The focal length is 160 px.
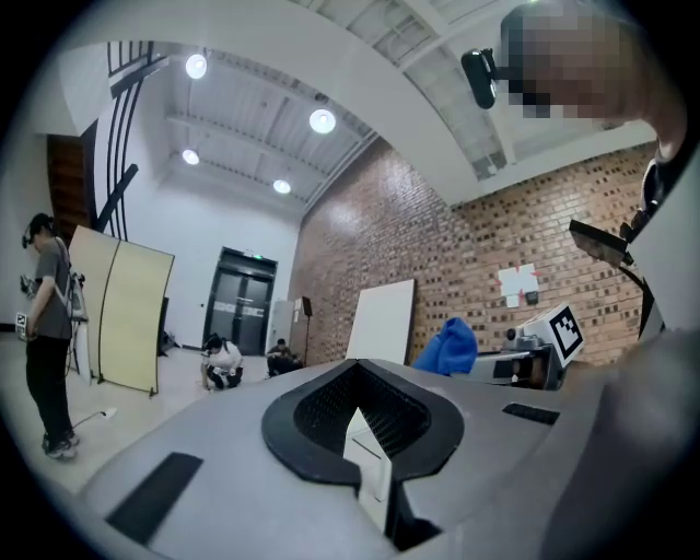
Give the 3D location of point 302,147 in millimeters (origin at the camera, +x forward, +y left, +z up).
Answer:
(4140, 1562, 3996)

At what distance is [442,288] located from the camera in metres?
1.521

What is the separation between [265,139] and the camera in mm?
3747

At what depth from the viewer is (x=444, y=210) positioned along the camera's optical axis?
166.3cm

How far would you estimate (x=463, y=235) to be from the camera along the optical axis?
4.736 ft

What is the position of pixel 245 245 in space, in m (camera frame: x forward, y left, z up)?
(4.966, 3.656, 1.111)

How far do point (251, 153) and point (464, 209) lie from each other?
6219 mm

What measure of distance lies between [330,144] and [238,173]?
12.077 ft

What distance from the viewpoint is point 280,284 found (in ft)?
18.084

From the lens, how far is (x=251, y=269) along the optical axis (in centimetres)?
504.8

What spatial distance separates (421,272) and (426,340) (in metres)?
0.722

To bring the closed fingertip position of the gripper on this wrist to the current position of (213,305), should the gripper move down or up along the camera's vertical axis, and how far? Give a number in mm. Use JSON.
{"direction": "down", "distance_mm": 780}

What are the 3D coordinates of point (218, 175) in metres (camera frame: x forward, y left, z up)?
(4.362, 4.846, 3.684)

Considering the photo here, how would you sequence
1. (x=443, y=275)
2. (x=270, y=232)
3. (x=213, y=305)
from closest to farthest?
(x=443, y=275), (x=213, y=305), (x=270, y=232)

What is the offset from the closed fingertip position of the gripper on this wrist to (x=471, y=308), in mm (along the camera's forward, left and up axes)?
(1140, -1016, -213)

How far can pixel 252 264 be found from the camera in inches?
200.51

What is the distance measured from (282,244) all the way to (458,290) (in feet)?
19.313

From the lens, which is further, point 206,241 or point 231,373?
point 206,241

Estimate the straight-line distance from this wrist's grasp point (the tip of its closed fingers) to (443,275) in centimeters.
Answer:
168.7

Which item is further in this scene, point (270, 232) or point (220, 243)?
point (270, 232)

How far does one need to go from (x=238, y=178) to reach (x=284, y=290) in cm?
455.2

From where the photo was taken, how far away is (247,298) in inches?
191.14

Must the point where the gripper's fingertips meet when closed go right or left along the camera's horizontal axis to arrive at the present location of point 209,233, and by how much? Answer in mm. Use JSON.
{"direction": "left", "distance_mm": 4628}

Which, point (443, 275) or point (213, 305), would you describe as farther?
point (213, 305)

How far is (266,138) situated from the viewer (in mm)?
3727

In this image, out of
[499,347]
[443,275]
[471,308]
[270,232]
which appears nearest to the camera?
[499,347]

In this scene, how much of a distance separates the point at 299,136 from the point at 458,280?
17.717 ft
